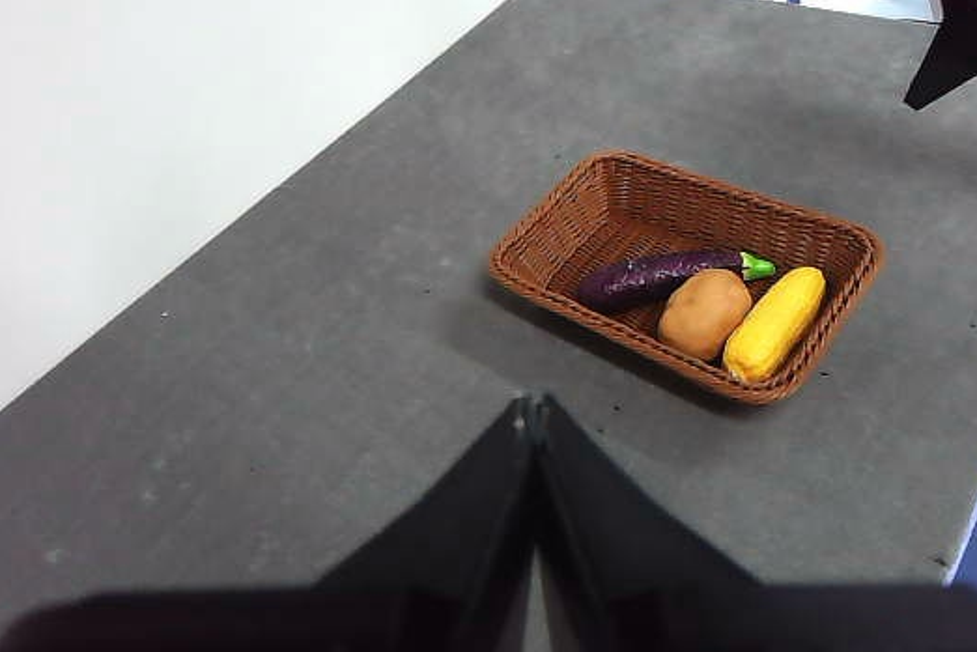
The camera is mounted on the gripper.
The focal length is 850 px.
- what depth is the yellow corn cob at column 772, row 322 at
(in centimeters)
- roughly 64.2 cm
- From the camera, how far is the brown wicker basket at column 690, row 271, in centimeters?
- roughly 70.8 cm
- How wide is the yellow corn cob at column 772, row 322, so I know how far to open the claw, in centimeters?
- roughly 4.3 cm
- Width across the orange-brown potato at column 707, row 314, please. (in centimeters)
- roughly 5.4 cm
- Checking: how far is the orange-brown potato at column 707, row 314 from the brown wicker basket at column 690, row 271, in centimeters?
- roughly 5.8 cm
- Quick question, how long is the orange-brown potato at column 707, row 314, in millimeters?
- roughly 79 mm
